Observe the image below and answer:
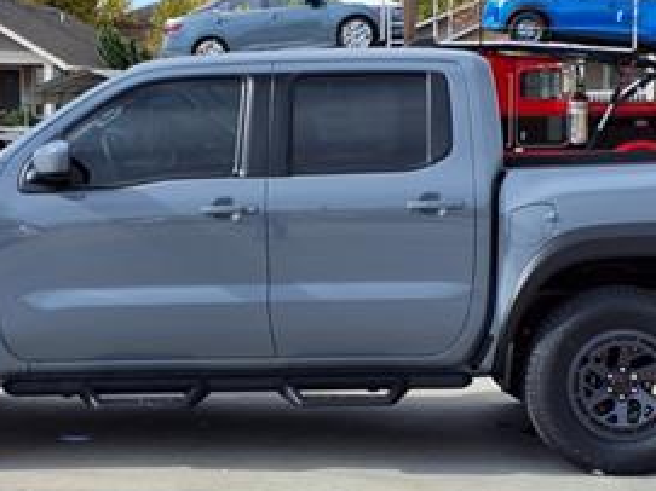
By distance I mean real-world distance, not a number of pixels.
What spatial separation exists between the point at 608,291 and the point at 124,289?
2205 millimetres

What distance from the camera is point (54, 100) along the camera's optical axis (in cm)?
3173

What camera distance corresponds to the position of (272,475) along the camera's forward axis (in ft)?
19.6

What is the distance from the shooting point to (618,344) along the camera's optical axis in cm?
591

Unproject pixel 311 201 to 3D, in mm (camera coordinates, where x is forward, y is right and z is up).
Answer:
(5822, -77, 197)

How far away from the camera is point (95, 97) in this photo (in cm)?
589

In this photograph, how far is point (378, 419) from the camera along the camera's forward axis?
7.12m

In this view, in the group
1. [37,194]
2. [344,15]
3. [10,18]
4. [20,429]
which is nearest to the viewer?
[37,194]

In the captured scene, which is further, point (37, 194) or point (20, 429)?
point (20, 429)

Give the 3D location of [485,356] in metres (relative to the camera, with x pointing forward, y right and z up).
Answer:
(5.95, 0.72, -0.51)

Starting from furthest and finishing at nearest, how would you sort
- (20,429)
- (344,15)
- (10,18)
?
(10,18)
(344,15)
(20,429)

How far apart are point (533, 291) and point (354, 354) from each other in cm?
86

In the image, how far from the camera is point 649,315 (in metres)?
5.86

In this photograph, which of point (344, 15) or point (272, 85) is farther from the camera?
point (344, 15)

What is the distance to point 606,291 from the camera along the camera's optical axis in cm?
595

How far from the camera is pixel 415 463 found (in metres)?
6.22

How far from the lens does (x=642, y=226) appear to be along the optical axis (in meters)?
5.78

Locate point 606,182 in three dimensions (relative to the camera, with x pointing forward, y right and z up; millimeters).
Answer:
(5849, 1252, 284)

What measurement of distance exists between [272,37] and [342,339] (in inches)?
438

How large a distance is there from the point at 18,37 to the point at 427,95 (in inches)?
1554

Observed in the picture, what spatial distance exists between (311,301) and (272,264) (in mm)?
240

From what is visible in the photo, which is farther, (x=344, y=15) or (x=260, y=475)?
(x=344, y=15)

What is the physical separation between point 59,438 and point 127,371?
1002 millimetres
